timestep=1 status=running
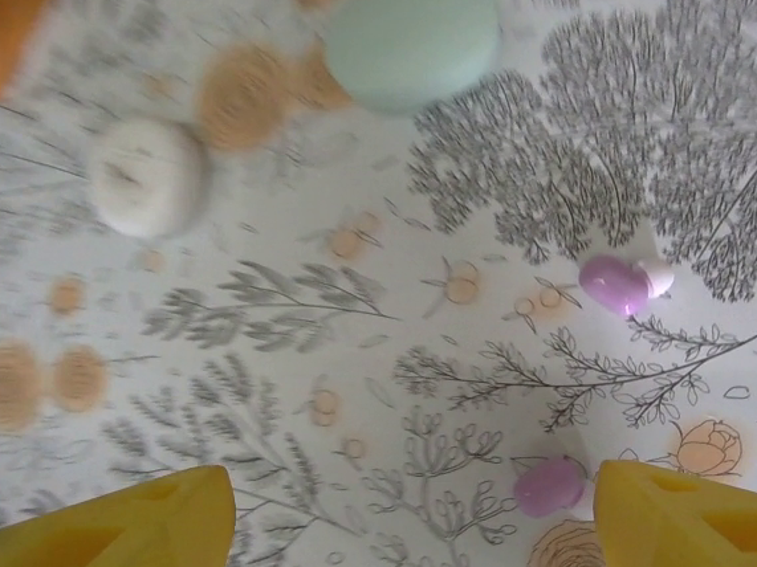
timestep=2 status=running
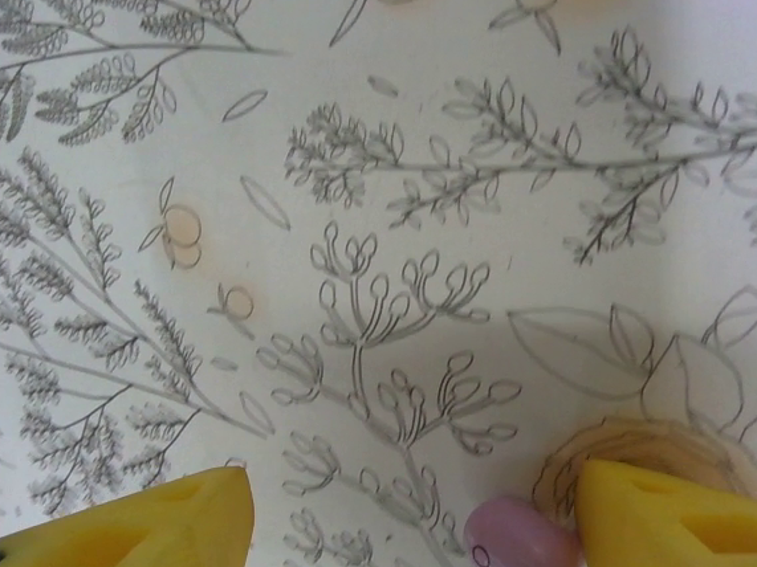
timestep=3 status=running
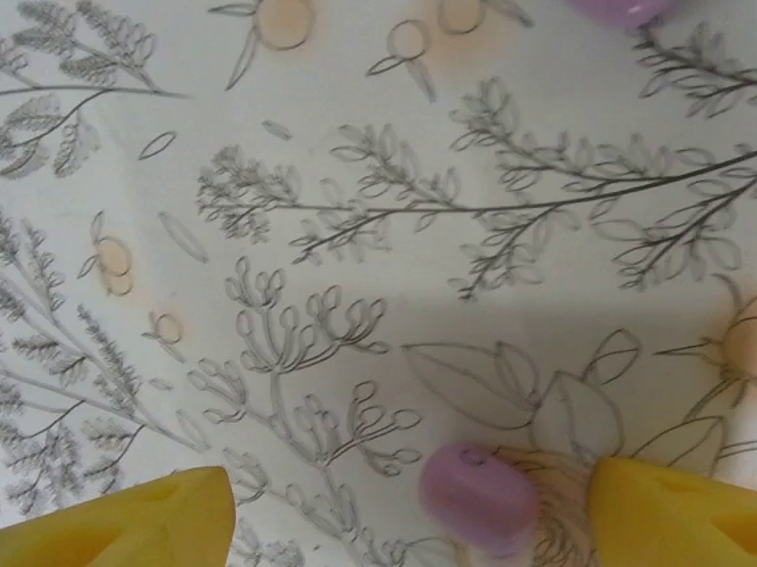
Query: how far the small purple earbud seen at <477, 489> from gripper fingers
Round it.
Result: approx. 1cm
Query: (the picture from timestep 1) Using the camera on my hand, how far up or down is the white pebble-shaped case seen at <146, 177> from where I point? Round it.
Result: 3cm up
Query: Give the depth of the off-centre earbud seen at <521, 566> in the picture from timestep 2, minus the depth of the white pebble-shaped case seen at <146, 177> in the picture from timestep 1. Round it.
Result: -11cm
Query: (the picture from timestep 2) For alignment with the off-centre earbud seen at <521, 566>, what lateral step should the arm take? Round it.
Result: 2cm right
